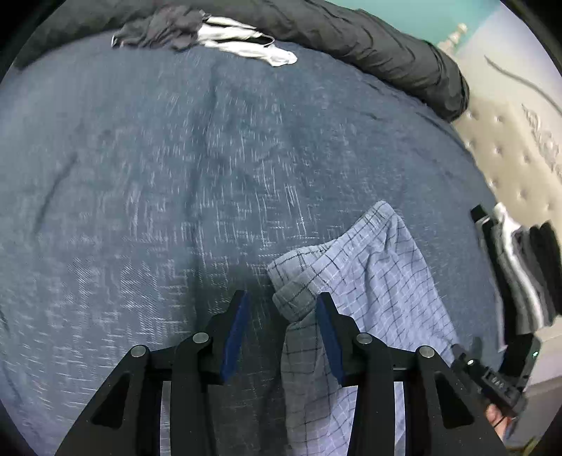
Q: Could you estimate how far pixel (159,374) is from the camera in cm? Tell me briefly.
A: 6.2 centimetres, roughly.
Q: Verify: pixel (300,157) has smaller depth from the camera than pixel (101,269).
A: nope
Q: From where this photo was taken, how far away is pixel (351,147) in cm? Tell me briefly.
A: Roughly 25.2 centimetres from the viewpoint.
